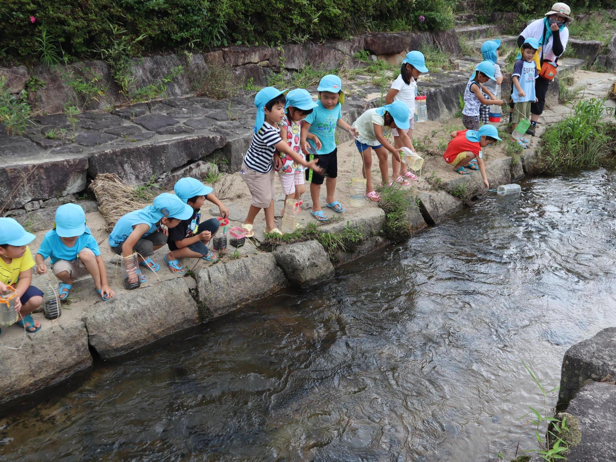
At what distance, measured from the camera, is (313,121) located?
4677 mm

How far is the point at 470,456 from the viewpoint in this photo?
2917 millimetres

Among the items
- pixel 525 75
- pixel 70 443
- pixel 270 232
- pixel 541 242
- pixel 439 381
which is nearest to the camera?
pixel 70 443

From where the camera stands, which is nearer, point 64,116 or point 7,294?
point 7,294

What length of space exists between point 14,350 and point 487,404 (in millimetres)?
3040

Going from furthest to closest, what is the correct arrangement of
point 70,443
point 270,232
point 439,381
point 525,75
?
1. point 525,75
2. point 270,232
3. point 439,381
4. point 70,443

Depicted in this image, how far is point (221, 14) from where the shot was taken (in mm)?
6813

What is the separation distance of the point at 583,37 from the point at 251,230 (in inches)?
430

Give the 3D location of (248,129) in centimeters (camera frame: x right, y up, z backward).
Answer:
(-69, 118, -581)

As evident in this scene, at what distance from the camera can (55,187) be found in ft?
14.4

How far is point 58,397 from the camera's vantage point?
10.6 feet

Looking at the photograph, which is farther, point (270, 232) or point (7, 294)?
point (270, 232)

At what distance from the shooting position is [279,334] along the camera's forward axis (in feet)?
12.7

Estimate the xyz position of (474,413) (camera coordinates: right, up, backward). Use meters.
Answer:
(1.06, -1.16, -3.20)

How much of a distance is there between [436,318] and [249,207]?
6.95 feet

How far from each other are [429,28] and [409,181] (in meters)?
5.19

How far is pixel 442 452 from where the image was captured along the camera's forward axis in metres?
2.93

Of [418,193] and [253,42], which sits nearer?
[418,193]

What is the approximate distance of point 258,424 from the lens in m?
3.07

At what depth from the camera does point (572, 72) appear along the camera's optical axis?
407 inches

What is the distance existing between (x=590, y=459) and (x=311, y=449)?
1.43 m

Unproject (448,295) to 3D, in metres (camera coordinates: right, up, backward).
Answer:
(1.22, -0.56, -4.37)

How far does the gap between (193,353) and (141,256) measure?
83 cm
